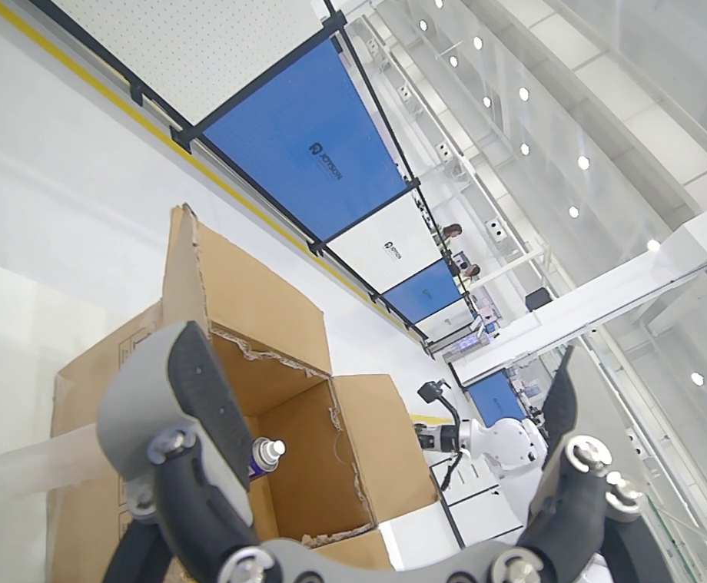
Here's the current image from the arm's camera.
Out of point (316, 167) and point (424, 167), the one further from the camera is point (424, 167).
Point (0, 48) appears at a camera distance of 1.41 metres.
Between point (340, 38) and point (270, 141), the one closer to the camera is point (340, 38).
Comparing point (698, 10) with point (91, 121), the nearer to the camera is point (91, 121).
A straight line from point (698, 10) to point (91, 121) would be 6.21 metres long.
